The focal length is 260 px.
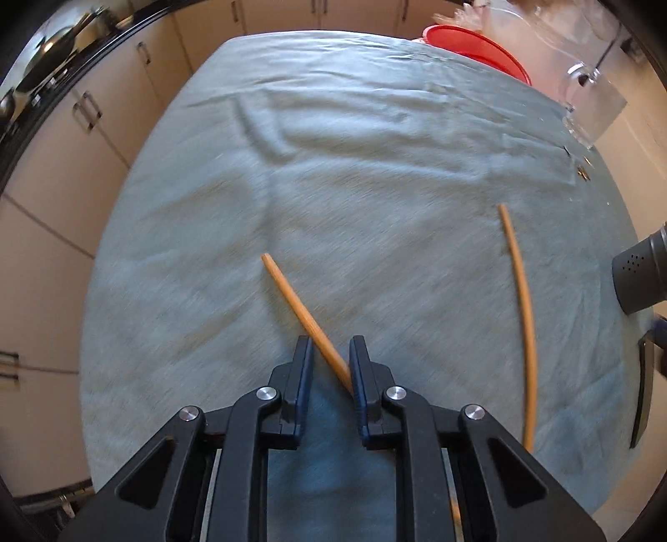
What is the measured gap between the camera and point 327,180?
160mm

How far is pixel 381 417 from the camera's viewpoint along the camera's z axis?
0.233 ft

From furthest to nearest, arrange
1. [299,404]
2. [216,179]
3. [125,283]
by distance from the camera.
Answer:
[216,179], [125,283], [299,404]

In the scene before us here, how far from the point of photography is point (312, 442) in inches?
4.40

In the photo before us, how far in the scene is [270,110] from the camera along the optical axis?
0.18 metres

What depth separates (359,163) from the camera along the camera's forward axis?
0.545ft

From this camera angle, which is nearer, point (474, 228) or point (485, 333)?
point (485, 333)

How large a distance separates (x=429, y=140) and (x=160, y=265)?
221 millimetres

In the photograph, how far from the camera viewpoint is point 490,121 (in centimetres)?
20.2

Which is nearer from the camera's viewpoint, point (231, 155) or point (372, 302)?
point (372, 302)

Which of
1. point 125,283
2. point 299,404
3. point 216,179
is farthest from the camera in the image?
point 216,179

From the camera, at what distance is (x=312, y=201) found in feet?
0.51

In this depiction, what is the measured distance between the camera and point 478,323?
135 mm

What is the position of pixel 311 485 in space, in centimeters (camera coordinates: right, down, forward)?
(-1.1, 11.0, 10.3)

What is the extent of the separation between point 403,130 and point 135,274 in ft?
0.75

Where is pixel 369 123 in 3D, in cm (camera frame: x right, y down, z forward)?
(3.1, -12.7, 18.1)

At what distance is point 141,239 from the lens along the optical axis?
14.1cm

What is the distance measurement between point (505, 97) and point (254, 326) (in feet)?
1.36

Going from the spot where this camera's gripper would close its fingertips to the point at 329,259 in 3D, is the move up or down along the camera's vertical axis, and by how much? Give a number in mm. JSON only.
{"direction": "up", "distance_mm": 45}

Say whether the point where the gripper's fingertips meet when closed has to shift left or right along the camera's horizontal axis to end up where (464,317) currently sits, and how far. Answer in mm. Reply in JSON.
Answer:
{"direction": "right", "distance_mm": 79}

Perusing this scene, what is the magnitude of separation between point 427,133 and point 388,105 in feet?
0.15

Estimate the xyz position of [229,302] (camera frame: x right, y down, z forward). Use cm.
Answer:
(-5.6, 1.3, 13.2)

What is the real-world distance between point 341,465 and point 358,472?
0.035 feet

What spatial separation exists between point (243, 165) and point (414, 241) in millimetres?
127

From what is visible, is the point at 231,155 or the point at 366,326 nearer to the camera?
the point at 366,326

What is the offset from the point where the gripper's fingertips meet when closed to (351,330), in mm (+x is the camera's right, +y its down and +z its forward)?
(11, -7, 1)

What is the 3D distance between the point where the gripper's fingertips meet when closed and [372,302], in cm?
3.2
